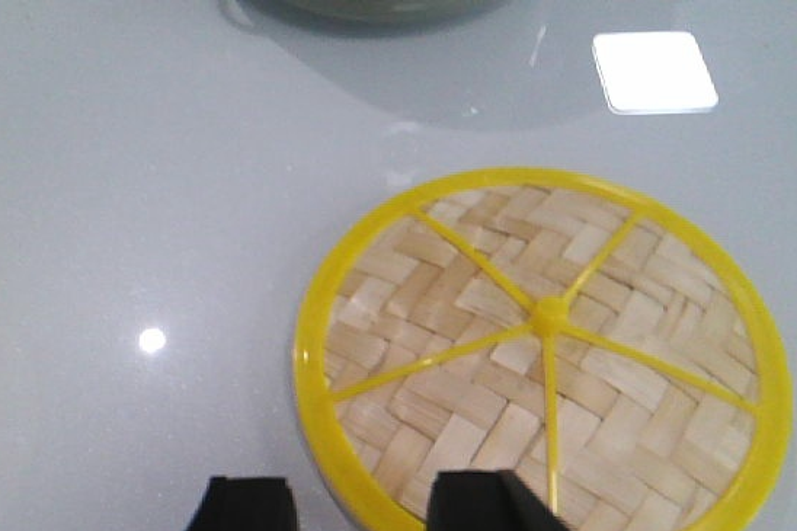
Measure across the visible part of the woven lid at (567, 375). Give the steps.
True span: about 21.6 cm
Edges: (297, 348), (788, 397)
Apparent span = sqrt((788 - 297)^2 + (397 - 348)^2) = 493 px
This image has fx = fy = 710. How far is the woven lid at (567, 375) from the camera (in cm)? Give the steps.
Distance = focal length * true span / apparent span = 710 * 21.6 / 493 = 31.1 cm
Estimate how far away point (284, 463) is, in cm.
31.6
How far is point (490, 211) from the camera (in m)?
0.354
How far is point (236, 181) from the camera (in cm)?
39.6
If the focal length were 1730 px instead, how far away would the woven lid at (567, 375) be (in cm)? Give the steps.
Distance = focal length * true span / apparent span = 1730 * 21.6 / 493 = 75.8 cm
